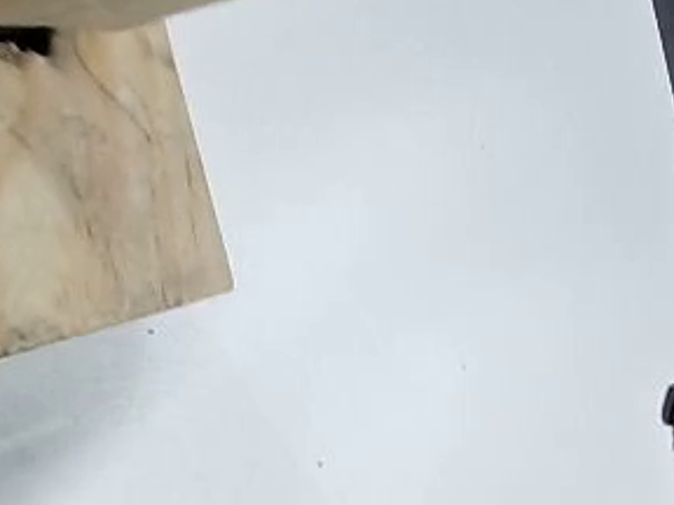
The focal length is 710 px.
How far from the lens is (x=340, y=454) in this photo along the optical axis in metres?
0.150

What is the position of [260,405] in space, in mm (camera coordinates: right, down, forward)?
(-15, 30, 136)

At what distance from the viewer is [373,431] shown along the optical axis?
0.527 ft

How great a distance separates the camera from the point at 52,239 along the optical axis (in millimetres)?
80

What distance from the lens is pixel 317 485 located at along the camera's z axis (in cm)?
14.2

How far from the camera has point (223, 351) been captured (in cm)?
13.1

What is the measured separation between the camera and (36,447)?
99 mm

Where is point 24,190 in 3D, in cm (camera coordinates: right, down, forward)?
(-3.3, -0.6, 7.7)

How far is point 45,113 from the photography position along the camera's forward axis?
8.1 cm

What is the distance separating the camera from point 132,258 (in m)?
0.093

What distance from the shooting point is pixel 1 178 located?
0.245 ft
